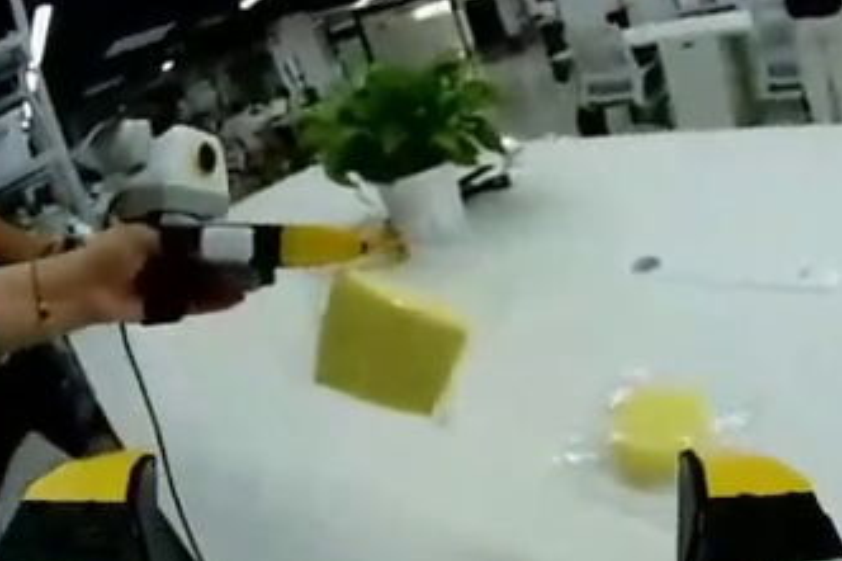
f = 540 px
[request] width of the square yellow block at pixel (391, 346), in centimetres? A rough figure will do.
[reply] Around 8 cm.
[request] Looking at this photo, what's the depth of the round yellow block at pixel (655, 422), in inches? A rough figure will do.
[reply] Around 14 in.
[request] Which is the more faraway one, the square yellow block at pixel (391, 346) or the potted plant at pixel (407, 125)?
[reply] The potted plant.
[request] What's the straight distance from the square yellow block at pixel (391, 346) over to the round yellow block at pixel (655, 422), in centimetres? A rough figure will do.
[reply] Around 22 cm.
